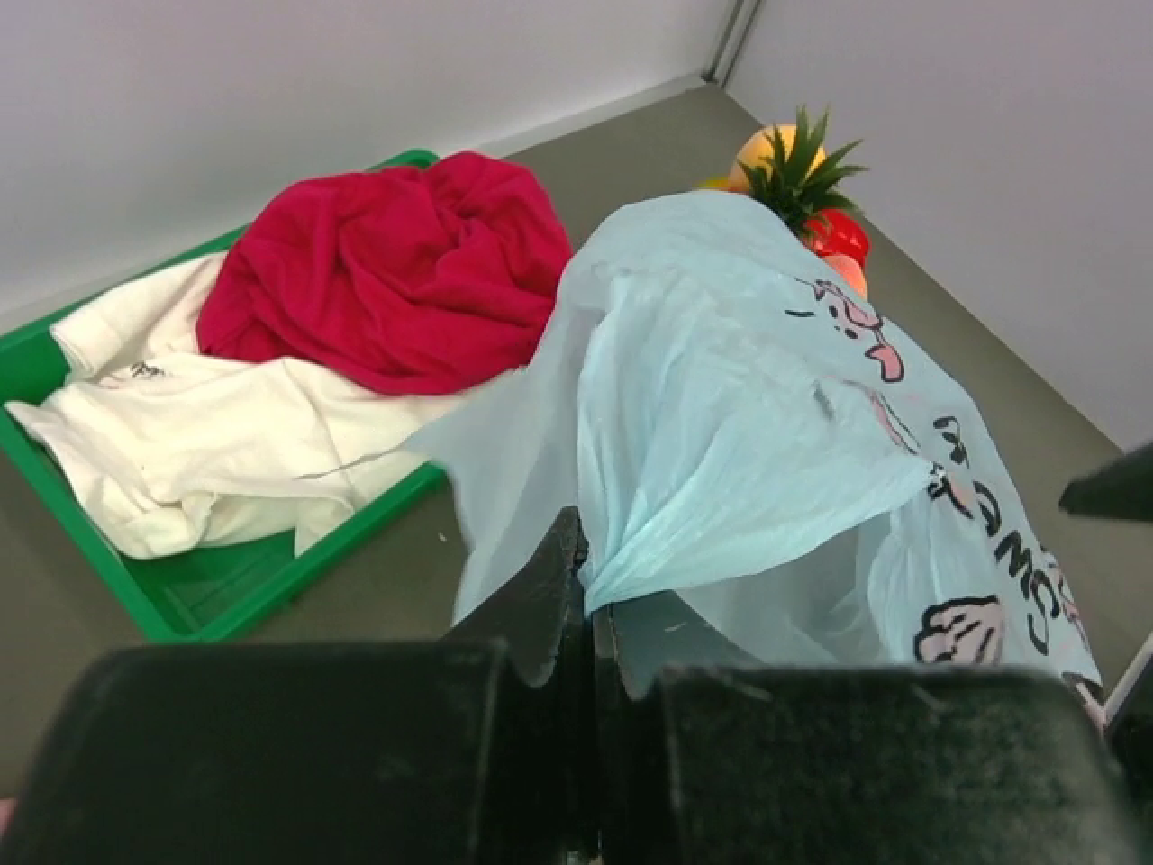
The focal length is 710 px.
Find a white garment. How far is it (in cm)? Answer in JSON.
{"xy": [186, 449], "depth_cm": 45.3}
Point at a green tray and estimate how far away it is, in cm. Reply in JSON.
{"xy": [199, 595], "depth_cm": 43.9}
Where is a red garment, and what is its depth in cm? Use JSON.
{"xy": [409, 280], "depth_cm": 52.8}
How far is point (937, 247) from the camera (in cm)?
75.0
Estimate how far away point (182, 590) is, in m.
0.439
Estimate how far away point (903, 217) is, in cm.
76.8
